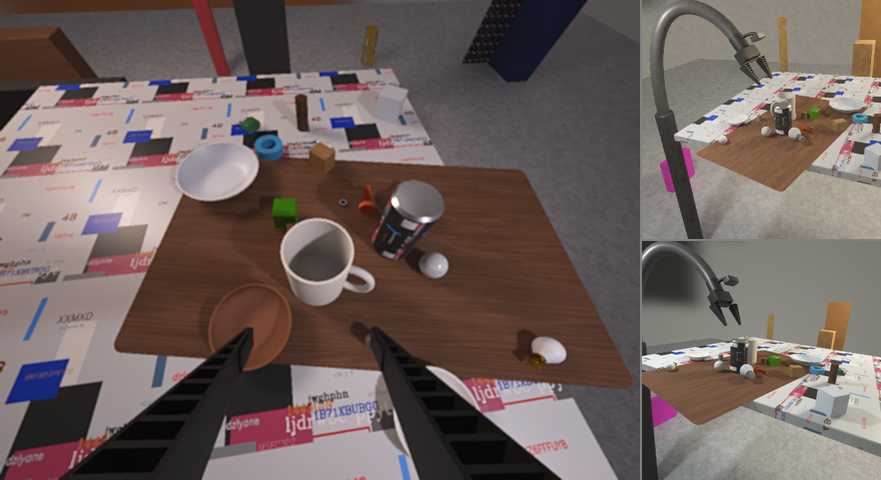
Identify whichever of the bolt at (x=367, y=205) and the ball at (x=433, y=265) lies farther from the camera.
[a] the ball
[b] the bolt
[b]
Identify whichever of the bowl at (x=257, y=314) and pixel (x=255, y=217) lies farther from the camera.
[a] pixel (x=255, y=217)
[b] the bowl at (x=257, y=314)
[a]
Identify whichever of the can at (x=407, y=218) and the mug at (x=319, y=261) lies farther from the camera.
[a] the can
[b] the mug
[b]
Identify whichever of the block at (x=284, y=213) and pixel (x=151, y=156) lies farther from the camera.
[a] the block at (x=284, y=213)
[b] pixel (x=151, y=156)
[b]
Identify whichever of pixel (x=596, y=238) and the bulb at (x=546, y=352) lies farther from the camera.
[a] the bulb at (x=546, y=352)
[b] pixel (x=596, y=238)
[b]
Does pixel (x=478, y=240) lie beyond 25 centimetres of the camera?
[a] Yes
[b] No
[a]
Pixel (x=26, y=317) or pixel (x=607, y=196): which one is nearer the camera?
[a] pixel (x=26, y=317)
[b] pixel (x=607, y=196)
[a]
Work out how far pixel (x=574, y=458) is from the camera's viewpoint.
[a] 41.1 centimetres
[b] 25.1 centimetres
[b]
